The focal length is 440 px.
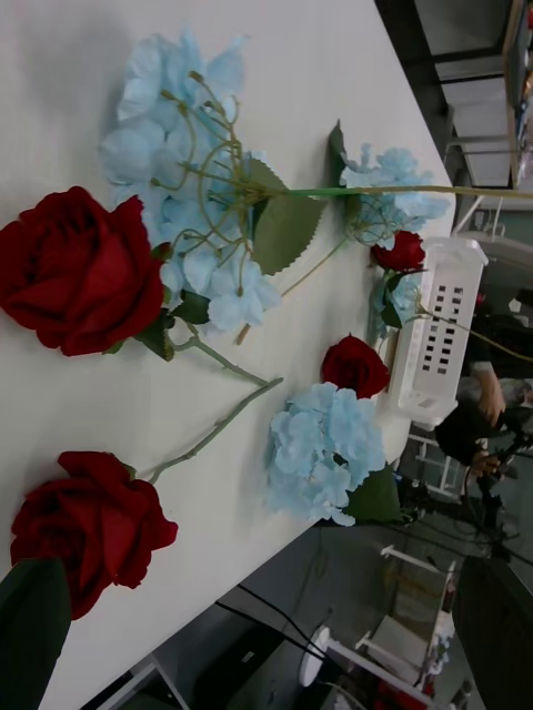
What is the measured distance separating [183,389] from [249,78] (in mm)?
265

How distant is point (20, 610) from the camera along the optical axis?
82mm

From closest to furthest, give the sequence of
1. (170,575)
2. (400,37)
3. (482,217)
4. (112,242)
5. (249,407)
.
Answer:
1. (112,242)
2. (170,575)
3. (249,407)
4. (400,37)
5. (482,217)

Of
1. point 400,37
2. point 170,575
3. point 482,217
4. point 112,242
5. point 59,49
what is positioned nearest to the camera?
point 112,242

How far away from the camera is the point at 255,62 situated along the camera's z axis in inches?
14.23

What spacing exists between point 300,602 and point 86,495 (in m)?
2.865

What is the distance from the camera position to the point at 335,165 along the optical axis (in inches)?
20.55

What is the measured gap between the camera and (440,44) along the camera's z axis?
276.5cm

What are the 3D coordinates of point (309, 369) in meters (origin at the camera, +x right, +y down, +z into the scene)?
(0.059, 0.019, 0.573)

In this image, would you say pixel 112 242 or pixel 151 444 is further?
pixel 151 444

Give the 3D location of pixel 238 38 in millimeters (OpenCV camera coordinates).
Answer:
(-20, -247, 335)

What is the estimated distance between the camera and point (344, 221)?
0.555 meters

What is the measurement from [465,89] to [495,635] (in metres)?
4.104

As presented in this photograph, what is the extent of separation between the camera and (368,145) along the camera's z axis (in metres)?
0.486

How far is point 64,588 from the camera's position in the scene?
102mm

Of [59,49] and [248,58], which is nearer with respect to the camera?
[59,49]

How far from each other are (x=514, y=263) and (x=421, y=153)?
2200 mm

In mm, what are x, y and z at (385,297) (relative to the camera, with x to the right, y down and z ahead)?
(198, -94, 707)

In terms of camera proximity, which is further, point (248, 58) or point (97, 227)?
point (248, 58)

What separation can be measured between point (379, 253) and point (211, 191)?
442 millimetres

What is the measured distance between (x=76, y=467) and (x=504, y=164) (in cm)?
493.0

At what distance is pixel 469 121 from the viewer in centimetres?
372.0

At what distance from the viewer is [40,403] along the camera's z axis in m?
0.257
